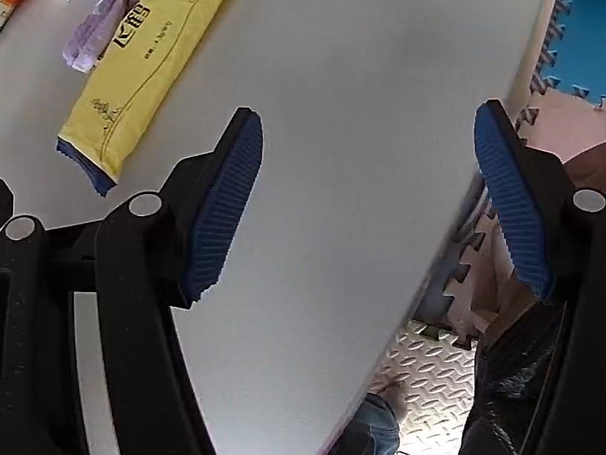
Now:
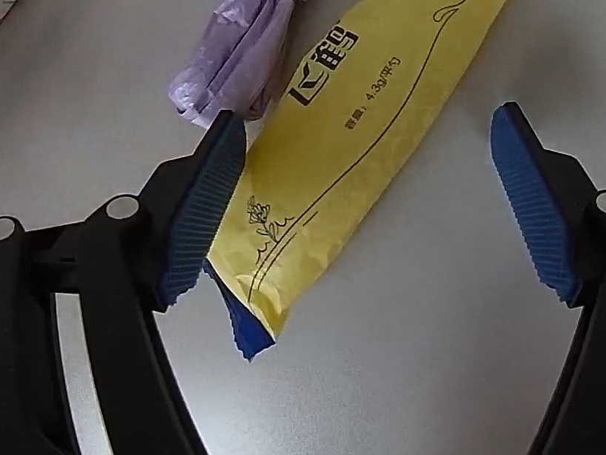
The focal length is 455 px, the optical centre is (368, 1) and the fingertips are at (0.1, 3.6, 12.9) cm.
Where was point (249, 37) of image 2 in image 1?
[100, 19]
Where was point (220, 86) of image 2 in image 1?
[84, 45]
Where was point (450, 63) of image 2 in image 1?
[197, 24]
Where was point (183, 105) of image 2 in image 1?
[67, 58]
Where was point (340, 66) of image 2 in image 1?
[141, 25]
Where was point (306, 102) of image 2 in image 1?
[123, 46]
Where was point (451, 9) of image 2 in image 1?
out of view
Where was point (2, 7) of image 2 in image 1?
out of view
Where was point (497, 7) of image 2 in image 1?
out of view
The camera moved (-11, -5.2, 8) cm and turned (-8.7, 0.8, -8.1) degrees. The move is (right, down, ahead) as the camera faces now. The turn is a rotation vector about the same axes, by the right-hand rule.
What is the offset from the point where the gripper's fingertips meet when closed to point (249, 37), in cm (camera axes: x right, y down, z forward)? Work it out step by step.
In image 1: (100, 19)
Lens distortion: too large to triangulate
Depth ≈ 12.5 cm
Right of the camera = (x - centre x) × depth / focal length = (249 - 368) × 12.5 / 455 = -3.3 cm
Down from the camera = (y - centre y) × depth / focal length = (37 - 1) × 12.5 / 455 = 1.0 cm
From the fingertips = (right, down, depth) - fingertips = (-3.3, 1.0, 12.5) - (0.1, 3.6, 12.9) = (-3.4, -2.6, -0.4) cm
Between the fingers? no
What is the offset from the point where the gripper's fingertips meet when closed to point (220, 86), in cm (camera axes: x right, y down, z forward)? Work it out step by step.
In image 1: (84, 45)
Lens distortion: large, but it has little effect on this depth
With the camera's turn undone = (84, 45) rotated by (8.7, -0.8, 8.1) degrees = (76, -65)
Shift in y = -65 - 86 = -151 px
Pixels from centre = -65 - 1 = -66 px
Depth = (focal length × move down - pixels from centre × move ahead) / shift = (455 × (-5.2) - (-66) × 8) / (-151) = (-2366 - (-528)) / (-151) = -1838 / (-151) = 12.2 cm
Right of the camera ≈ -4.2 cm
Down from the camera ≈ 2.4 cm
From the fingertips = (right, down, depth) - fingertips = (-4.2, 2.4, 12.2) - (0.1, 3.6, 12.9) = (-4.3, -1.2, -0.7) cm
Between the fingers? maybe
